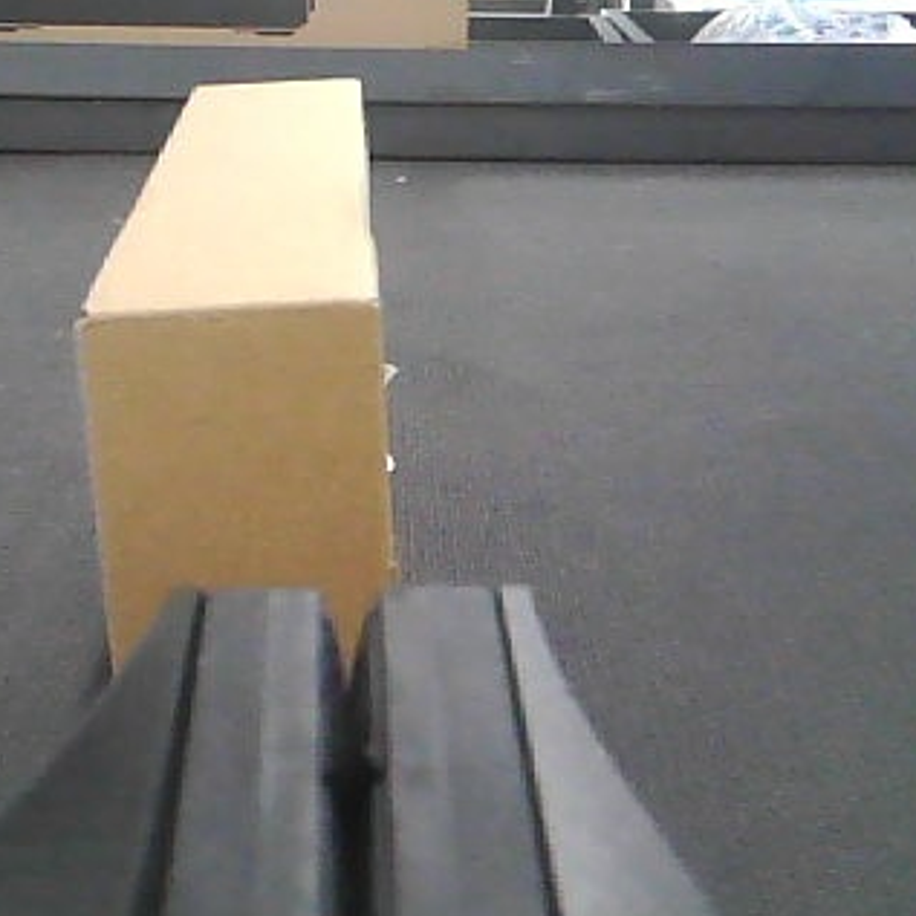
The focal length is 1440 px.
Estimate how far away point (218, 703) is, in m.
0.10
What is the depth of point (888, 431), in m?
0.56
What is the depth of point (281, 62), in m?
0.97
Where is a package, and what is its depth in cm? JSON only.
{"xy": [241, 397], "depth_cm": 30.8}
